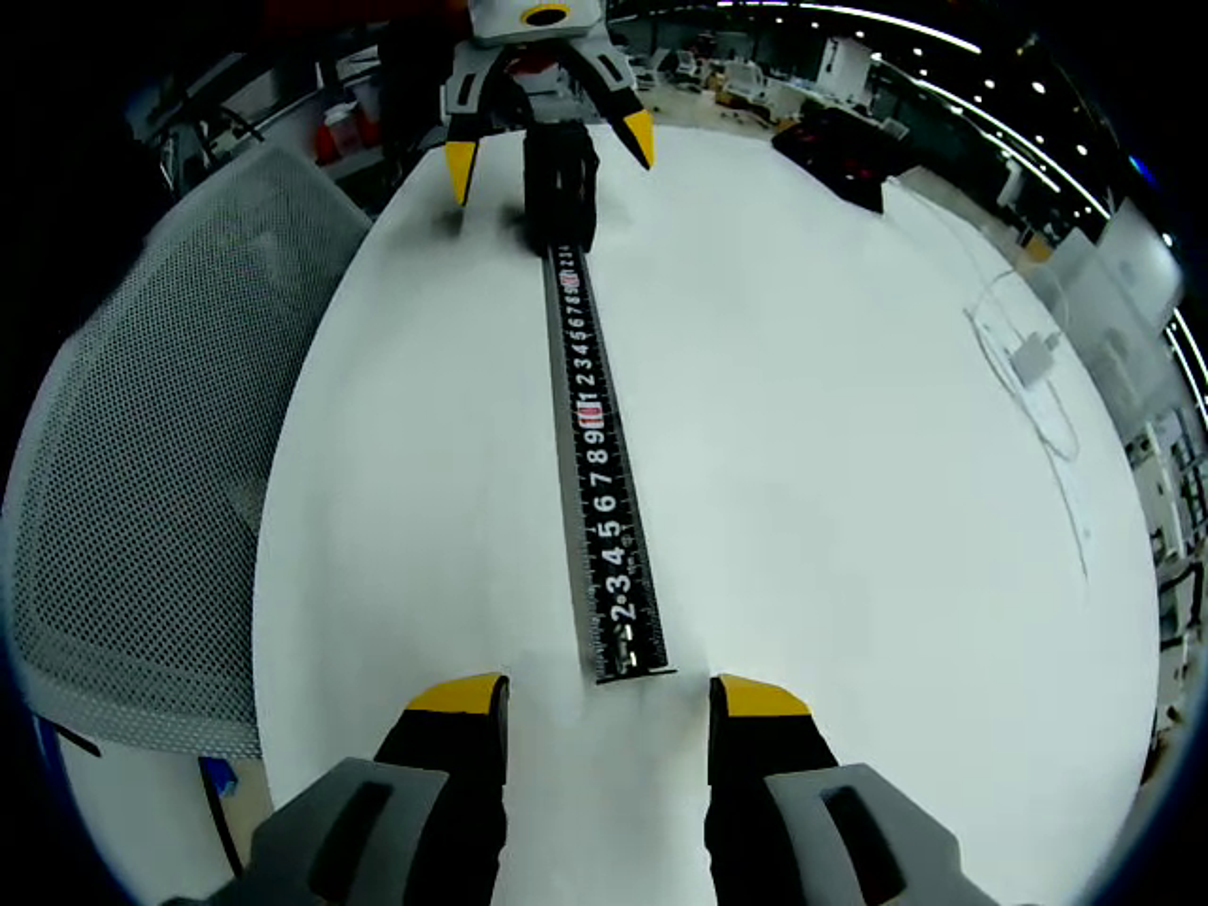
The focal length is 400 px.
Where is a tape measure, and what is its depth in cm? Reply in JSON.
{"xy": [610, 565], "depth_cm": 14.0}
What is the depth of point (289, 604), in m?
0.13
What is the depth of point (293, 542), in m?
0.15
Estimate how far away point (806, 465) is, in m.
0.17
